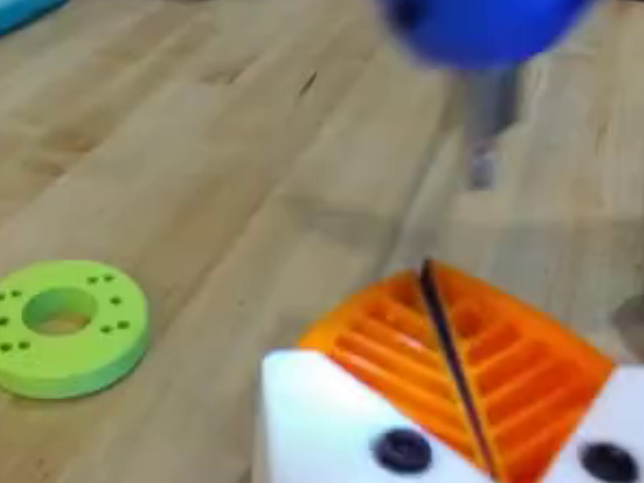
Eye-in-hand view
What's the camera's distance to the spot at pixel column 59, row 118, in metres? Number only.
0.580
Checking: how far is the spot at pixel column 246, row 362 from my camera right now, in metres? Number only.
0.396
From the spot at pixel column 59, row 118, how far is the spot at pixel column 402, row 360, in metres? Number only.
0.503
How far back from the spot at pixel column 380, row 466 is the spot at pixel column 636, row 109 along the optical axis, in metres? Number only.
0.557
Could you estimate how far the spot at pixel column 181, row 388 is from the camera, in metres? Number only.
0.378
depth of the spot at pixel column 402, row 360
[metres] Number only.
0.138
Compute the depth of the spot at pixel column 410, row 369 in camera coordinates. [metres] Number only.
0.136
